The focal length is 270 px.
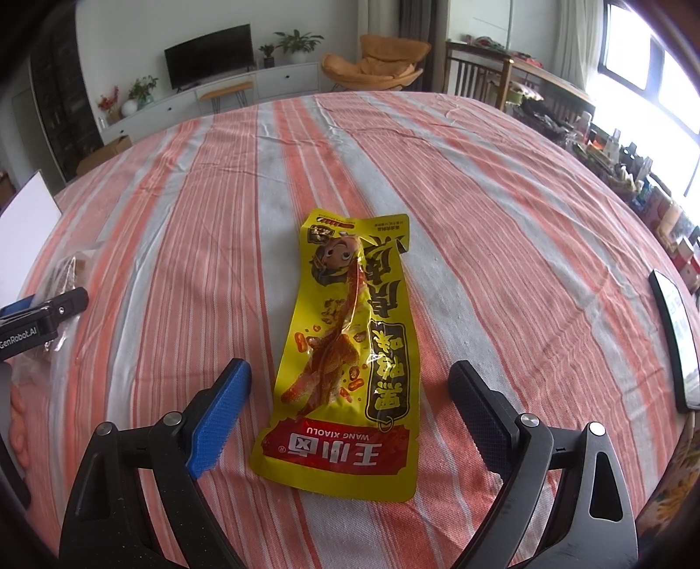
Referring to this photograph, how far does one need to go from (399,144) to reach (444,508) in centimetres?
30.7

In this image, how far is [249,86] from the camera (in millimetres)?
1744

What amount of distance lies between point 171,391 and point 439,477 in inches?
5.09

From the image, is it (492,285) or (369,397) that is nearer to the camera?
(369,397)

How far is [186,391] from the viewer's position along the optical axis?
0.107 meters

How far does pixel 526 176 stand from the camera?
23.2 cm

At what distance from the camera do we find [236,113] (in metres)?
0.379

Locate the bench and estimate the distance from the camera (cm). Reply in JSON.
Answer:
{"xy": [227, 90], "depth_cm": 170.2}

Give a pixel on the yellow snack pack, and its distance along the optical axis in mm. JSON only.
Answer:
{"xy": [350, 350], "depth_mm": 111}

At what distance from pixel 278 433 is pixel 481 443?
0.077 meters

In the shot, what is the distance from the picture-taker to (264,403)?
0.106 meters

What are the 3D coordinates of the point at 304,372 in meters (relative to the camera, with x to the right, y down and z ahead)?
(-0.018, 0.036, 0.109)

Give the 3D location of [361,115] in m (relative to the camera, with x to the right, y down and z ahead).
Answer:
(0.021, -0.247, 0.329)

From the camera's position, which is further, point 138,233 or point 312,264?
point 138,233

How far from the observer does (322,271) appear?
0.141 m

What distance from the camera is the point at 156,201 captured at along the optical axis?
0.211 m

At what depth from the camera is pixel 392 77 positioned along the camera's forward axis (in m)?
1.283

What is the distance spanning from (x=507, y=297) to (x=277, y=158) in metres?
0.237

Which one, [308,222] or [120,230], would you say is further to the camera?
[120,230]
